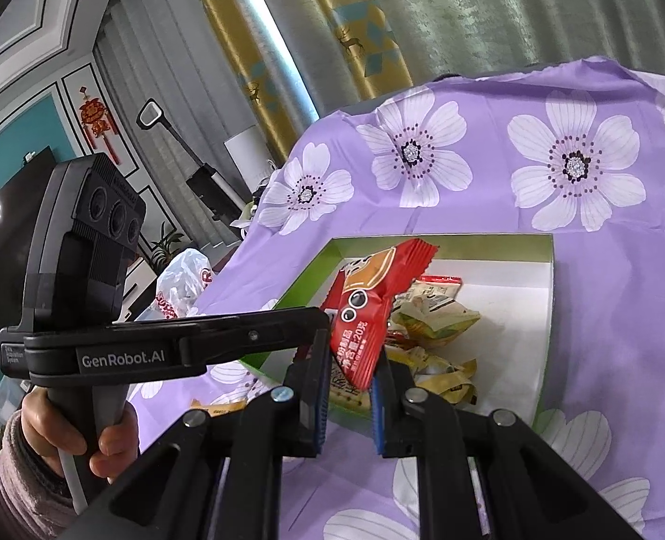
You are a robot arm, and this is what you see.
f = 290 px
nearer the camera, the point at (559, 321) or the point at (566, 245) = The point at (559, 321)
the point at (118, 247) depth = 13.4 centimeters
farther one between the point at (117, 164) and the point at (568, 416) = The point at (117, 164)
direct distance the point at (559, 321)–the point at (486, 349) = 7.9 centimeters
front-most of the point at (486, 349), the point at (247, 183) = The point at (486, 349)
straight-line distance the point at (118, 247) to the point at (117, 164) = 248.3 centimeters
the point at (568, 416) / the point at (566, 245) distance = 21.5 centimeters
